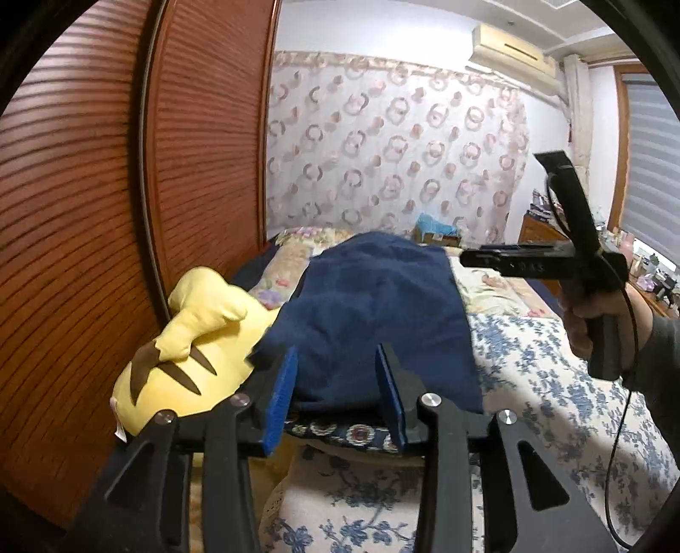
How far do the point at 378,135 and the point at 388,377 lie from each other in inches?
82.46

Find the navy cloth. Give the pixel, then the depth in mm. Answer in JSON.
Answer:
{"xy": [374, 315], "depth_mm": 209}

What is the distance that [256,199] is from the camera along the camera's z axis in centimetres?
110.7

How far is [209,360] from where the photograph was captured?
1.272 feet

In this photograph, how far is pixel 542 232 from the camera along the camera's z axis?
1.660 m

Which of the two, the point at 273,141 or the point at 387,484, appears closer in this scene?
the point at 387,484

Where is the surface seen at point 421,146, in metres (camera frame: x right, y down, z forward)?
(0.671, -1.081, 1.797)

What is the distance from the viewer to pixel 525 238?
6.287 ft

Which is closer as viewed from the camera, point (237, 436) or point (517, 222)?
point (237, 436)

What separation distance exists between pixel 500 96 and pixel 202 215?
2.363 m

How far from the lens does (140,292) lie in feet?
1.636

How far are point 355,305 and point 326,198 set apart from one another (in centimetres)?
198.1

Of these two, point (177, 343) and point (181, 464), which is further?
point (177, 343)

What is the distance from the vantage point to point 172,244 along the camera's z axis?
0.571m

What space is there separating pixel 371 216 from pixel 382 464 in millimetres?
2065

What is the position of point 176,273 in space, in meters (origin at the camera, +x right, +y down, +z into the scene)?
(-0.428, -0.025, 0.602)

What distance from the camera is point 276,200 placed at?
6.925 feet

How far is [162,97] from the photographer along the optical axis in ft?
1.264
